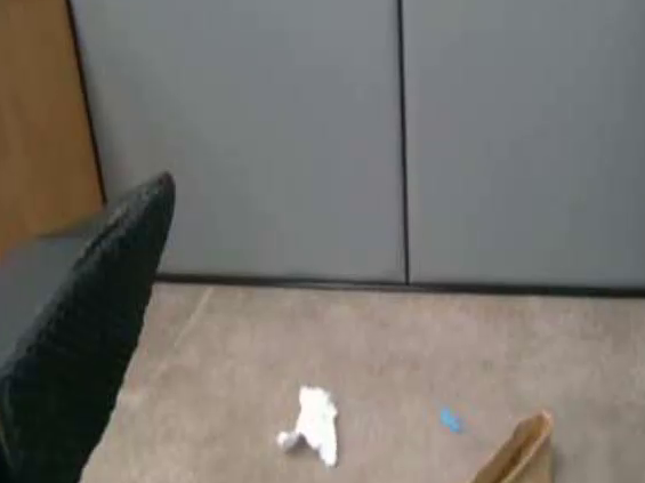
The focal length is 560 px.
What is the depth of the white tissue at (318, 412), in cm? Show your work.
True size ≈ 7.2 cm
Opposite edges: (308, 444), (326, 392)
Size in the image = sqrt((326 - 308)^2 + (444 - 392)^2) = 55 px
Distance from the camera = focal length * true size / size in the image = 560 * 7.2 / 55 = 73.3 cm
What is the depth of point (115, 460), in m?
0.740
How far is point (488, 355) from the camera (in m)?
0.874
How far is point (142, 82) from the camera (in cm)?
97.2
